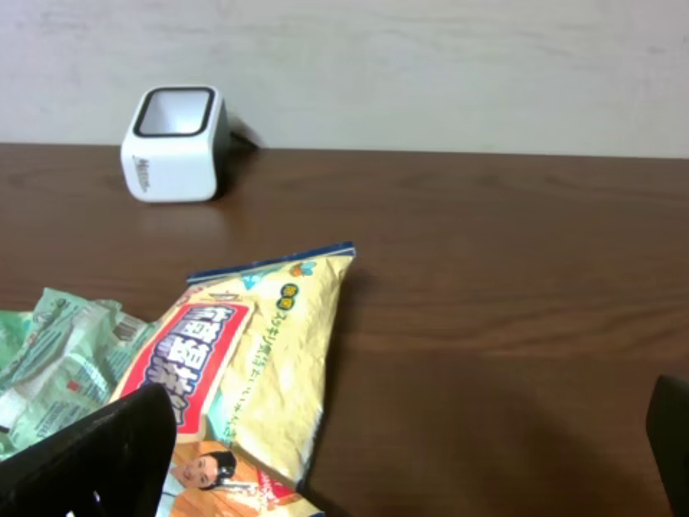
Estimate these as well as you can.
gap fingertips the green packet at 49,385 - 0.23 m
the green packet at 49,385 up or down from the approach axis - down
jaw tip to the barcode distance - 0.26 m
